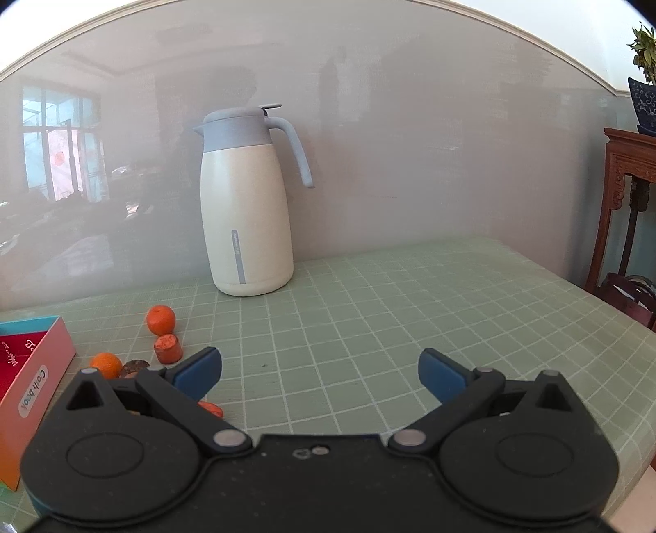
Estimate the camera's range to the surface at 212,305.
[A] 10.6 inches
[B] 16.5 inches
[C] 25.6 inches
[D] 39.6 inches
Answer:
[B]
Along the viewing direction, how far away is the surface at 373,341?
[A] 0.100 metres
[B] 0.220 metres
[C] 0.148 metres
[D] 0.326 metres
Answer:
[D]
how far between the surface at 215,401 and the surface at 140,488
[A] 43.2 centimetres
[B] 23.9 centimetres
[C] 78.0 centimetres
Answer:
[B]
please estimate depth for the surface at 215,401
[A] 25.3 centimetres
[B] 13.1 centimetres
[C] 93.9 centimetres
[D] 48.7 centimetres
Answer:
[A]
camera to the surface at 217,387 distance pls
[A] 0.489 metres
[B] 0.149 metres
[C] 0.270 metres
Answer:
[C]
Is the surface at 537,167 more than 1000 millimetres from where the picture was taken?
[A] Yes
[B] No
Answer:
[B]
